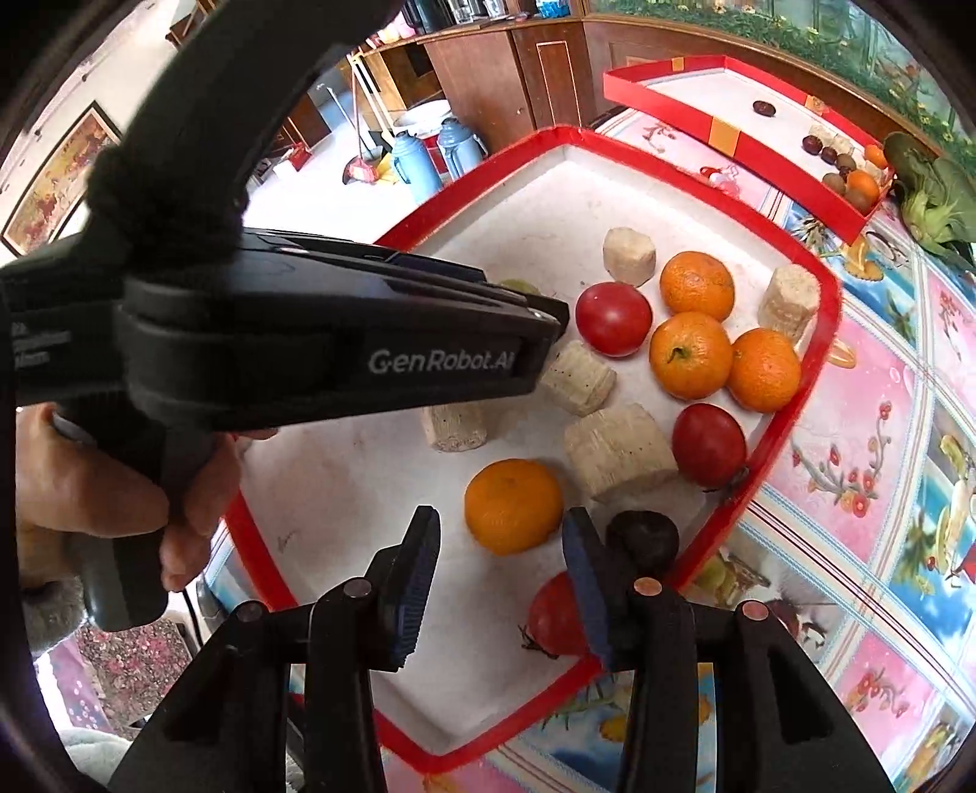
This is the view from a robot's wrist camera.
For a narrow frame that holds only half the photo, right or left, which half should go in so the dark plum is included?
right
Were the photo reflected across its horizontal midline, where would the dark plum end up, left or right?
right
